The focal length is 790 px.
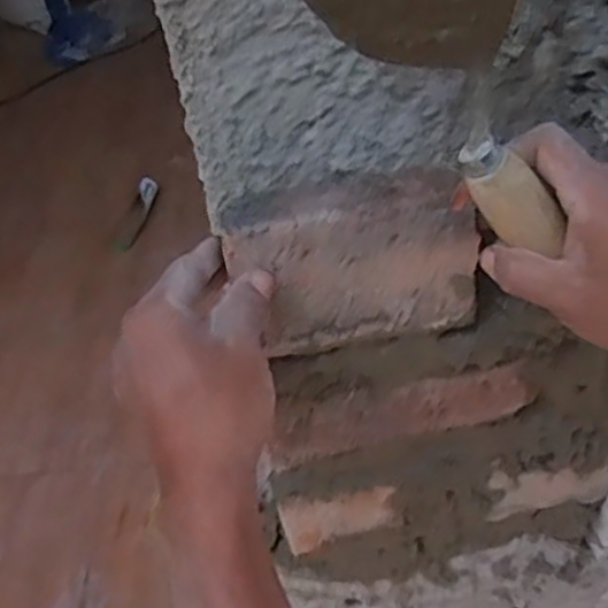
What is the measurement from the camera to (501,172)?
356 mm

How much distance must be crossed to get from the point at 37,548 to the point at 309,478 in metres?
1.07

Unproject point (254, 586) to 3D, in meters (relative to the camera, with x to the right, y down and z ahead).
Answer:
(-0.020, 0.116, 0.323)

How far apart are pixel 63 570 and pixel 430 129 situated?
4.160 feet

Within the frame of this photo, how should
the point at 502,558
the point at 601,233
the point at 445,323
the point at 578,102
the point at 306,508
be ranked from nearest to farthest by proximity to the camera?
the point at 601,233, the point at 578,102, the point at 445,323, the point at 306,508, the point at 502,558

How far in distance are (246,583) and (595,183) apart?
0.23m

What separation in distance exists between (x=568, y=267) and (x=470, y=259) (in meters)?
0.09

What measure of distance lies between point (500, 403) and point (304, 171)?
8.25 inches

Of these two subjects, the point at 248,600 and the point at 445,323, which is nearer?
the point at 248,600

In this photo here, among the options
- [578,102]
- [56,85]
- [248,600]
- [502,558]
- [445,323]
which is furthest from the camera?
[56,85]

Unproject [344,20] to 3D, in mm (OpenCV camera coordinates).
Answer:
(18, -126, 352)

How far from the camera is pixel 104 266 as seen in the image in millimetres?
2102

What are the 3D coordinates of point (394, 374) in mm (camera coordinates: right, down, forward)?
(57, 44, 487)

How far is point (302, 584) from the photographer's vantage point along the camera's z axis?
654 mm

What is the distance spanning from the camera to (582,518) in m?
0.64

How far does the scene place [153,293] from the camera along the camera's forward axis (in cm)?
37.9

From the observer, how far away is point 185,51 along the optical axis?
401 mm

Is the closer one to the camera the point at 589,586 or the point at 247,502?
the point at 247,502

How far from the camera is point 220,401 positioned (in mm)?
350

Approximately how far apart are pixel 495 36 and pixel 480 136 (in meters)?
0.04

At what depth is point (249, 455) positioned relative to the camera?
351 mm

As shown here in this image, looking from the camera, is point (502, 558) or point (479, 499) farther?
point (502, 558)

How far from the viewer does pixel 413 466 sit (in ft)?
1.84
